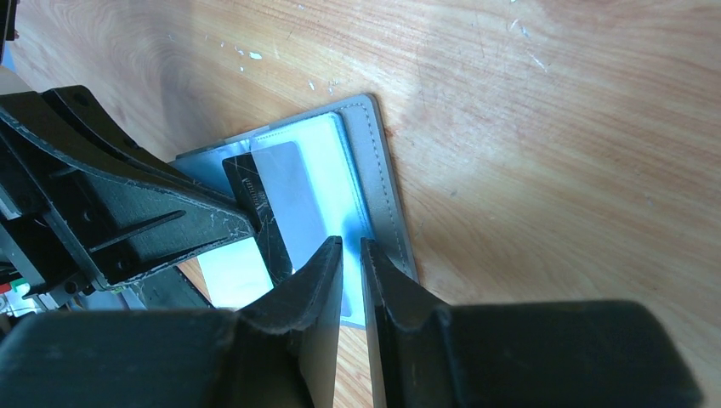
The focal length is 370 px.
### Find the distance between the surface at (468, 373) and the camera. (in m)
I'd say 0.03 m.

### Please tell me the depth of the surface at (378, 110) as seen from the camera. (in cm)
13 cm, roughly.

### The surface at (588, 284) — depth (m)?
Close to 0.10 m.

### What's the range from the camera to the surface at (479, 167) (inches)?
The depth is 5 in.

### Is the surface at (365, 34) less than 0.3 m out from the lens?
yes

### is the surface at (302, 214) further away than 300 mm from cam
no

